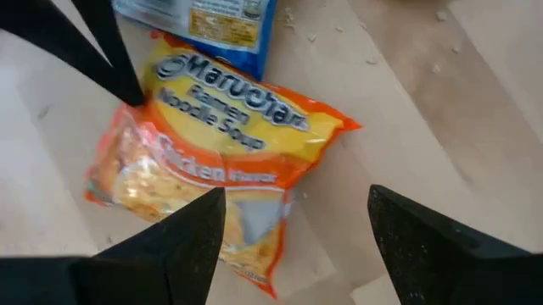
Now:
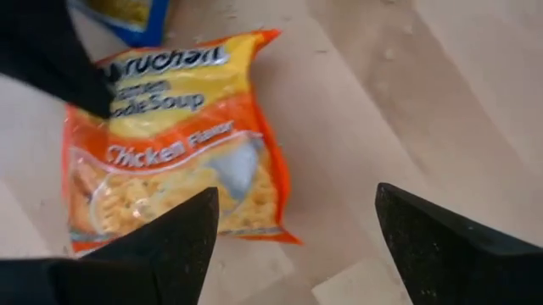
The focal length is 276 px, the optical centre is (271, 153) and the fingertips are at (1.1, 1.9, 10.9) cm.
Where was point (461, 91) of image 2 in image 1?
[508, 106]
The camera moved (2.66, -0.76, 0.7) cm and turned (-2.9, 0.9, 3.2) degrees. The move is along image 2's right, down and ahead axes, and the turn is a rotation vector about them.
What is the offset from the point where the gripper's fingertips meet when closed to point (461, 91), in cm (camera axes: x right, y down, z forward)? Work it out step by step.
Same point in image 1: (508, 106)
Lens distortion: small
With the camera's turn undone = (508, 106) rotated by (2.9, -0.9, -3.2) degrees = (500, 79)
Shift in x = 500 - 461 = 39 px
Pixels from centre = 500 - 271 = 229 px
Depth = (focal length · move right - pixels from centre · move ahead) / shift = (276 · 2.66 - 229 · 0.7) / 39 = (734.16 - 160.3) / 39 = 573.86 / 39 = 14.7 cm
Right of the camera ≈ 10.3 cm
Down from the camera ≈ -3.4 cm
From the fingertips = (right, down, depth) - fingertips = (10.3, -3.4, 14.7) - (1.1, 1.9, 10.9) = (9.2, -5.3, 3.8) cm
Between the fingers? no
